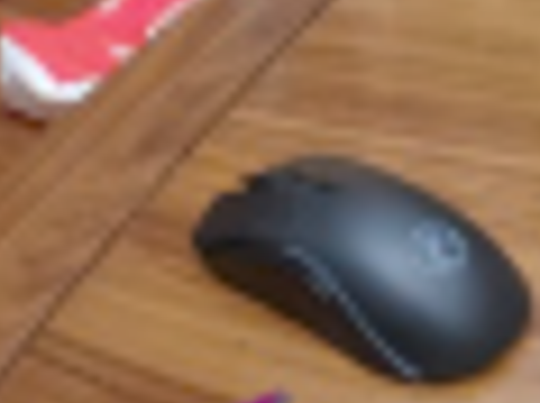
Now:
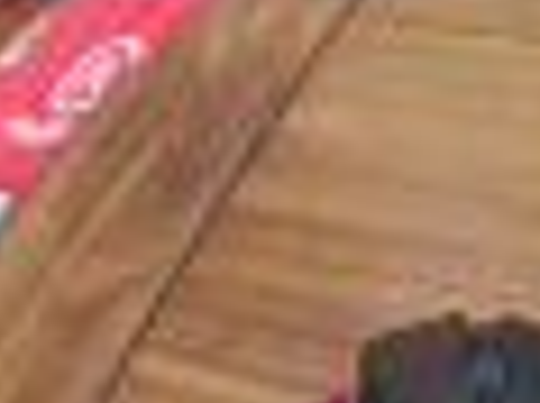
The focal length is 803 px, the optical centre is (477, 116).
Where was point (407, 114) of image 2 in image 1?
[415, 2]
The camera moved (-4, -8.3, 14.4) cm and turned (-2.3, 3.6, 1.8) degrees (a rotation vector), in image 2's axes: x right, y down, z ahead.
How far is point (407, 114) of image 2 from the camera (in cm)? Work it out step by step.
In image 1: (415, 2)
Lens distortion: small
With the camera's turn undone = (415, 2) rotated by (2.3, -3.6, -1.8) degrees = (359, -29)
Parallax in y = -29 - 114 = -143 px
Pixels from centre = -29 - 116 = -145 px
Depth = (focal length * move down - pixels from centre * move ahead) / parallax = (803 * (-8.3) - (-145) * 14.4) / (-143) = (-6664.9 - (-2088)) / (-143) = -4576.9 / (-143) = 32.0 cm
